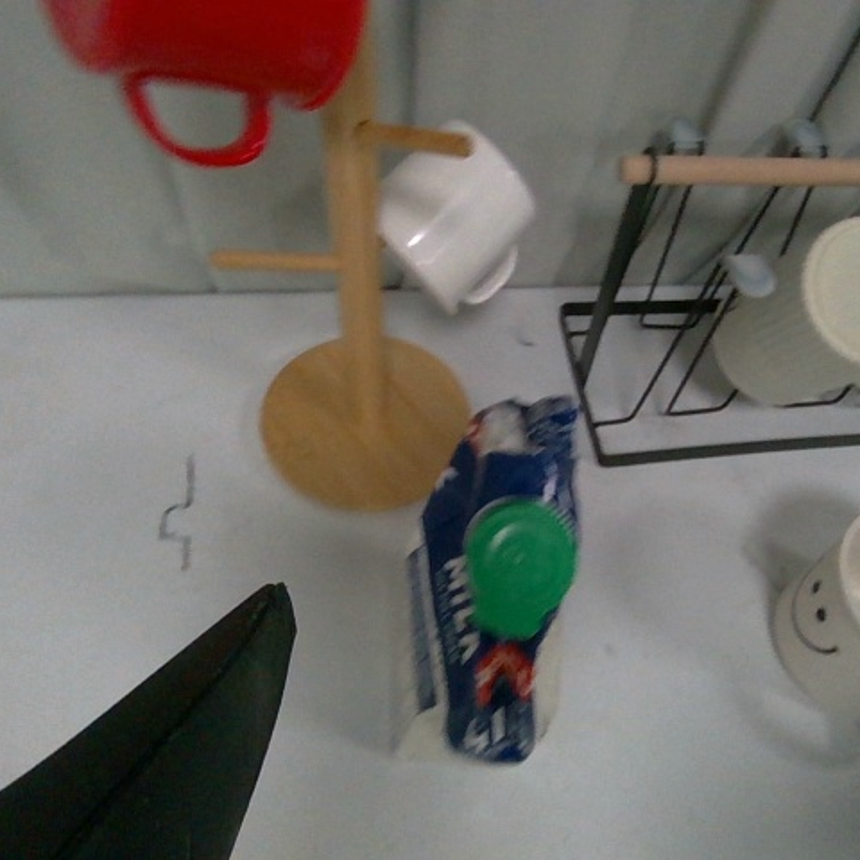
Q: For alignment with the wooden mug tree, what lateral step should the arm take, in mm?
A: left: 89mm
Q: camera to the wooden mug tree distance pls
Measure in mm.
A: 410mm
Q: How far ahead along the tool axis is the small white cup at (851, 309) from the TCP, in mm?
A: 235mm
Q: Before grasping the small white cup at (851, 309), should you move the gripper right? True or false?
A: true
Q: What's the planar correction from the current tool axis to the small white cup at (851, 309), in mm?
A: right: 150mm, down: 41mm
